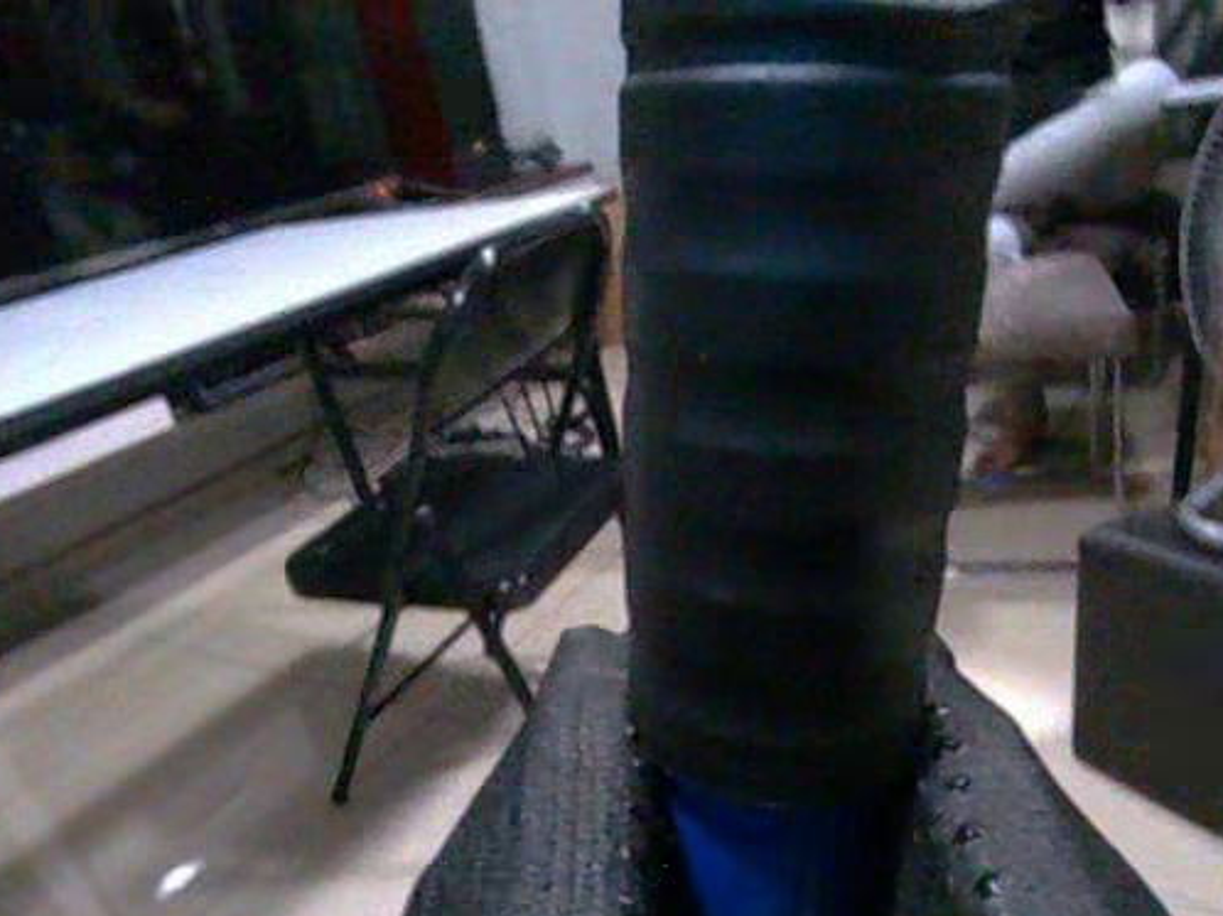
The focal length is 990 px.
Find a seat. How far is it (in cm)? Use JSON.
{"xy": [526, 345], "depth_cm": 106.7}
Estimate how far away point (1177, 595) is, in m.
0.939
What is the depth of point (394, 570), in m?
1.033
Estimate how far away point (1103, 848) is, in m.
0.066
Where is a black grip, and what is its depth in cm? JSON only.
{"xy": [811, 146], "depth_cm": 5.6}
